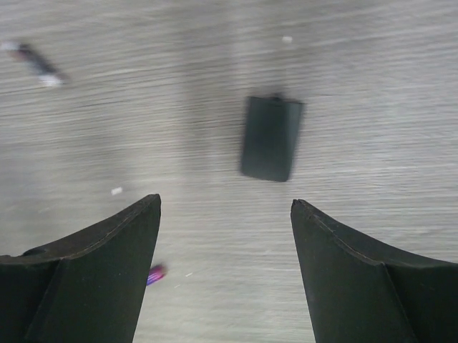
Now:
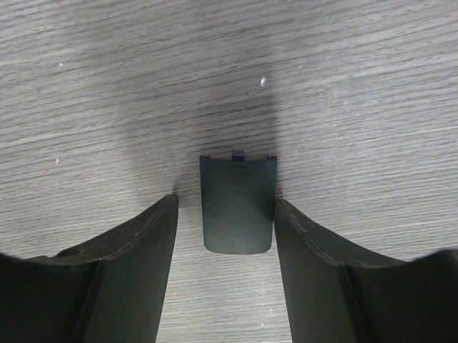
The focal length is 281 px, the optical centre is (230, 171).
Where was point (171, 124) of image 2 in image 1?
[216, 67]
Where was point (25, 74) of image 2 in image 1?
[120, 23]
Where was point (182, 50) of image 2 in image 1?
[231, 11]
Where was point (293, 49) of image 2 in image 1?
[311, 15]
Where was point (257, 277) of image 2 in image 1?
[269, 204]
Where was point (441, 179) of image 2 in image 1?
[421, 127]
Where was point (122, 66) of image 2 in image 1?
[187, 21]
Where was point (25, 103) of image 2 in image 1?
[116, 45]
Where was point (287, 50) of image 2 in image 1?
[306, 15]
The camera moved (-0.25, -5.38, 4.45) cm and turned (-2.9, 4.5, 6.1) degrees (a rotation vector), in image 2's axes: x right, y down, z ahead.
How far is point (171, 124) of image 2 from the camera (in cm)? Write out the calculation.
Match in image 1: (216, 67)
Lens distortion: small
Corrected for the turn = (216, 67) rotated by (2.9, -4.5, -6.1) degrees = (181, 53)
Parallax in y = 53 − 124 = -71 px
Pixels from centre = 53 − 171 = -118 px
Depth = (focal length × move down − pixels from centre × move ahead) / parallax = (281 × (-5.38) − (-118) × 4.45) / (-71) = (-1511.78 − (-525.1)) / (-71) = -986.68 / (-71) = 13.9 cm
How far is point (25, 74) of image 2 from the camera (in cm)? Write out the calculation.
Match in image 1: (120, 23)
Lens distortion: small
Corrected for the turn = (120, 23) rotated by (2.9, -4.5, -6.1) degrees = (73, 13)
Parallax in y = 13 − 74 = -61 px
Pixels from centre = 13 − 171 = -158 px
Depth = (focal length × move down − pixels from centre × move ahead) / parallax = (281 × (-5.38) − (-158) × 4.45) / (-61) = (-1511.78 − (-703.1)) / (-61) = -808.68 / (-61) = 13.3 cm
